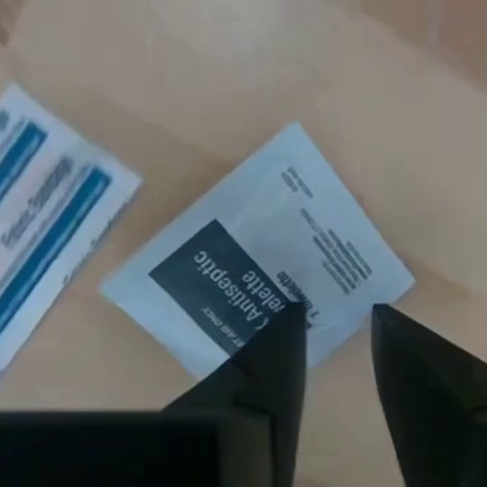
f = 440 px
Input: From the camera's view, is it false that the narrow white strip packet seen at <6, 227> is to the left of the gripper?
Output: no
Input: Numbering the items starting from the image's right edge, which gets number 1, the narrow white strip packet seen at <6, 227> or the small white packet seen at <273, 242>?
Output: the small white packet
